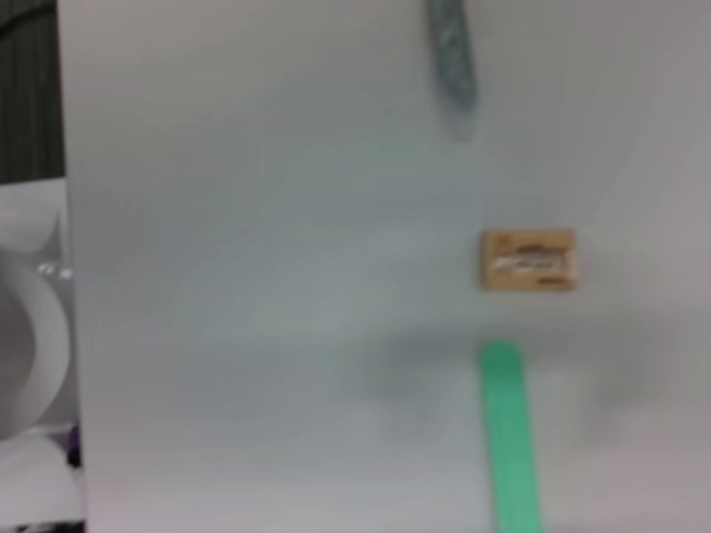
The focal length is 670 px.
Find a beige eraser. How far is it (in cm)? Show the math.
Position in the image: (524, 260)
Opposite edges: (482, 259), (576, 259)
Apparent span = 576 - 482 = 94 px
True span ≈ 3.3 cm
Depth = focal length * true span / apparent span = 670 * 3.3 / 94 = 23.5 cm
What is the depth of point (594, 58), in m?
0.262
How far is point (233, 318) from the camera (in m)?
0.258
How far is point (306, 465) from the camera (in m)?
0.250
